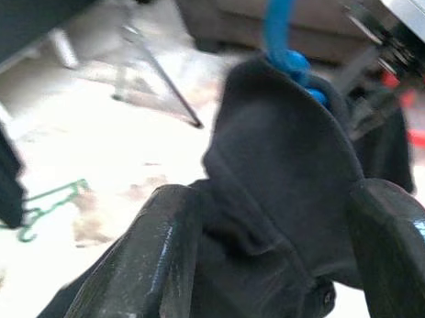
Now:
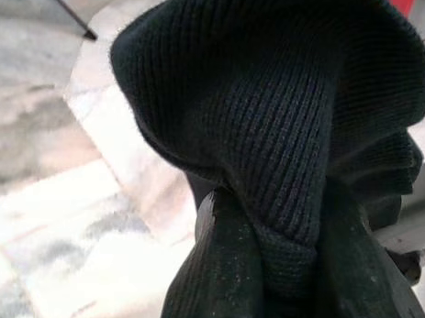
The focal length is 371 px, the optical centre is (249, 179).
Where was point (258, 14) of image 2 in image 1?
moved
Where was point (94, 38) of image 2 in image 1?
[198, 125]
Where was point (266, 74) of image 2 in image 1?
moved
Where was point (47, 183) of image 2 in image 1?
hidden
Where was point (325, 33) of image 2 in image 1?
moved
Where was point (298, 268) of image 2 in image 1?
moved
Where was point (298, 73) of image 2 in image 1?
moved
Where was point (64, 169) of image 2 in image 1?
hidden
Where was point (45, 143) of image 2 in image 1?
hidden
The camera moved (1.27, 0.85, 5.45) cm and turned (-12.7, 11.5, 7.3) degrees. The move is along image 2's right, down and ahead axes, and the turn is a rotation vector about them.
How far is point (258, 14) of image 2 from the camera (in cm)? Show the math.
In image 1: it moved, so can't triangulate
Estimated depth ≈ 6.1 cm
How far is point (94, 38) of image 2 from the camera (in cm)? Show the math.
In image 1: (198, 125)
Lens distortion: small
Corrected for the turn = (198, 125) rotated by (12.7, -11.5, -7.3) degrees = (100, 44)
Disparity in x = 100 - 94 = 6 px, too small to triangulate
Estimated depth ≈ 110.7 cm
